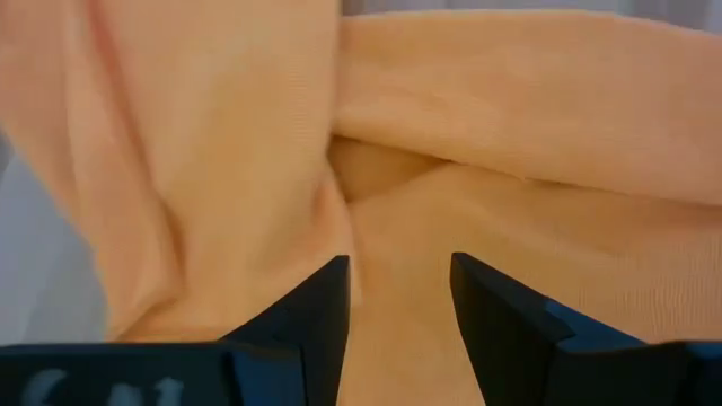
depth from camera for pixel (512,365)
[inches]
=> About 2.7 inches.
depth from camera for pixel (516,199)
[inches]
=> Roughly 6.8 inches.
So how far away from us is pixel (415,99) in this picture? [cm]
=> It's 17.2 centimetres away.
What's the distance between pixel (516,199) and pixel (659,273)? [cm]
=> My estimate is 7.5 centimetres.
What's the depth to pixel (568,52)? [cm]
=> 17.4 centimetres, roughly.
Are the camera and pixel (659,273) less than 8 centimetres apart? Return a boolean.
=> False
